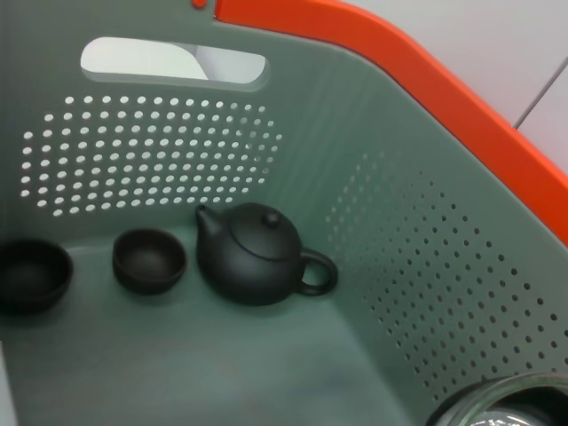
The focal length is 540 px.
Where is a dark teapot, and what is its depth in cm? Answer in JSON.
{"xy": [253, 257], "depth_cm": 35.7}
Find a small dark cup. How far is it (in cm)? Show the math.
Location: (148, 256)
Endpoints: (113, 261), (185, 261)
Size in pixels = 185 − 113 = 72 px
Actual size ≈ 4.7 cm
Distance = focal length × actual size / size in pixels = 540 × 4.7 / 72 = 35.2 cm
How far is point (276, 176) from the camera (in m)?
0.401
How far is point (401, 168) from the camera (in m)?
0.351
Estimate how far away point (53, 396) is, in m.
0.293
